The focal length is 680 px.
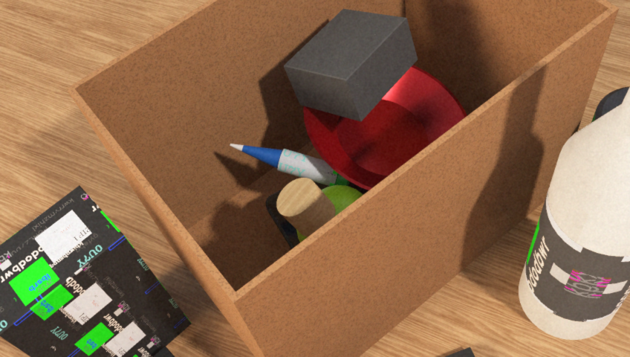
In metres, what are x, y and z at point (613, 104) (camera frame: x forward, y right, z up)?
(0.505, 0.223, 0.055)

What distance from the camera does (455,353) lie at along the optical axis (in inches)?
20.90

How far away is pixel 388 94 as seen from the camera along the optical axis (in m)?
0.58

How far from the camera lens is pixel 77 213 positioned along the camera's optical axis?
0.46 metres

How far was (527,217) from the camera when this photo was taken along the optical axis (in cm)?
59.9

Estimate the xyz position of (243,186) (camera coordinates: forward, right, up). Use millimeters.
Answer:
(644, -68, -7)

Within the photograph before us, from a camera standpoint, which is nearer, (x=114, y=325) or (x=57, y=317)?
(x=57, y=317)

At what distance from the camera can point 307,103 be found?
20.56 inches

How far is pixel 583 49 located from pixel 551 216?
0.11 metres

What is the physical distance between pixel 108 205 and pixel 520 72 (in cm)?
40.2

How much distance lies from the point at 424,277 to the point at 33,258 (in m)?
0.28

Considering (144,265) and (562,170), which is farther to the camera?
(144,265)

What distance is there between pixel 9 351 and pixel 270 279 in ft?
1.15

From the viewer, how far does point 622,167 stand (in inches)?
14.33

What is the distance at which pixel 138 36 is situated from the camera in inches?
30.90

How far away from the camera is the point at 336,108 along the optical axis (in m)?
0.50

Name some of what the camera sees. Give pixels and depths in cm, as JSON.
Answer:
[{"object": "box", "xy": [352, 63], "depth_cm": 47.8}, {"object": "marker", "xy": [296, 164], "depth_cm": 52.7}, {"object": "cylinder", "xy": [304, 206], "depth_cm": 45.9}]

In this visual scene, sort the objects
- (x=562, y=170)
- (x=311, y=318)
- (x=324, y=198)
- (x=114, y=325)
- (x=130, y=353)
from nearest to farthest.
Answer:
(x=562, y=170) < (x=311, y=318) < (x=324, y=198) < (x=114, y=325) < (x=130, y=353)
